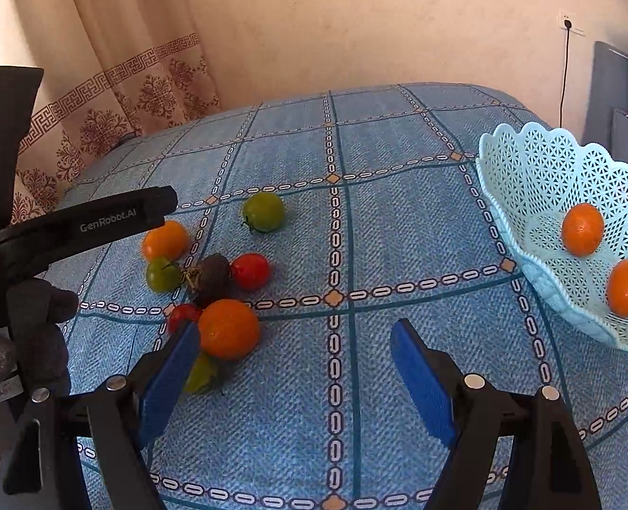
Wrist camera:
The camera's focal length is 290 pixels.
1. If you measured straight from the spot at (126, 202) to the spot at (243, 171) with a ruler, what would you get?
~0.207 metres
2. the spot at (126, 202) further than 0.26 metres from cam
no
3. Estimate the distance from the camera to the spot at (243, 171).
~0.306 metres
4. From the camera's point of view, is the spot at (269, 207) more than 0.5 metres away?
no
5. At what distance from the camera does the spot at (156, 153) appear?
~0.391 metres
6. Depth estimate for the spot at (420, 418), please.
~0.130 metres
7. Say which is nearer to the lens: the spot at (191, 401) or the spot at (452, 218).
the spot at (191, 401)
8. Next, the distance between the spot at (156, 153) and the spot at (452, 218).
~0.420 metres
